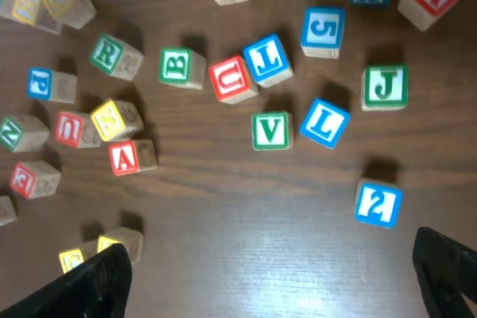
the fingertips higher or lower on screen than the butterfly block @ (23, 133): lower
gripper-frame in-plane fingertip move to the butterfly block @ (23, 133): left: 25.2 centimetres, then down: 3.5 centimetres
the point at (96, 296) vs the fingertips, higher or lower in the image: lower
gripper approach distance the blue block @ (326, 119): 14.7 centimetres
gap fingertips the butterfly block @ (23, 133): 33.1 centimetres
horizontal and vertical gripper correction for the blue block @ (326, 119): right: 4.9 centimetres, then up: 0.1 centimetres
